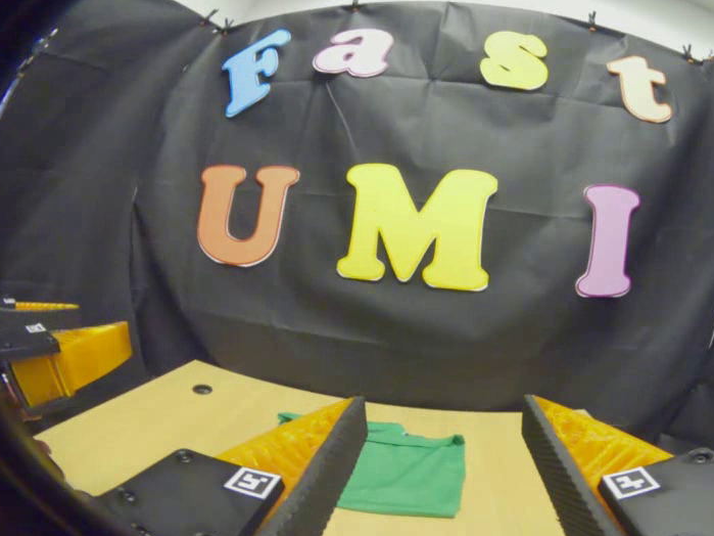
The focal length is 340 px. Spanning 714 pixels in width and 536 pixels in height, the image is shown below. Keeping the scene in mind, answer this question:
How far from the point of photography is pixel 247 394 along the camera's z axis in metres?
0.73

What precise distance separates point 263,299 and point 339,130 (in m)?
0.52

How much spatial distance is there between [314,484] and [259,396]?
750 millimetres

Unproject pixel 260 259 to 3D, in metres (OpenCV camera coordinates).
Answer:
(-0.245, -0.023, 0.808)

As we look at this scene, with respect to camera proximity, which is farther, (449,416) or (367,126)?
(367,126)

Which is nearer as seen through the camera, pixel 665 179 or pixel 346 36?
pixel 665 179

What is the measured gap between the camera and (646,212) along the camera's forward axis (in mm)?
568

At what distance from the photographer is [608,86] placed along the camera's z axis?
0.61 meters

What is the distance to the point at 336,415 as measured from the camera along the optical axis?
12.8 cm

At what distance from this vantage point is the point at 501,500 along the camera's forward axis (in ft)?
1.23

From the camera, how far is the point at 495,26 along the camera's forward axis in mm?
690

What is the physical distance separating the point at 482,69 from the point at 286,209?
0.68m

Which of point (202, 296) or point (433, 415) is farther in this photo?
point (202, 296)

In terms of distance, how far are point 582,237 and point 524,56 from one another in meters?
0.64

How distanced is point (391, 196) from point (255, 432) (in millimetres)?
659

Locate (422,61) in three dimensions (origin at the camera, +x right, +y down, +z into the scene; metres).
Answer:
(0.141, -0.660, 0.746)

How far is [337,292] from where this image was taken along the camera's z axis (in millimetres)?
769

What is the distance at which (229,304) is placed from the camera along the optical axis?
2.700ft

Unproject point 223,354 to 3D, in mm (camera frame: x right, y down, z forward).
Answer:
(-390, 267, 845)

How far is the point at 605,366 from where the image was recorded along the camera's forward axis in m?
0.62

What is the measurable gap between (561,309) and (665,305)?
0.32m
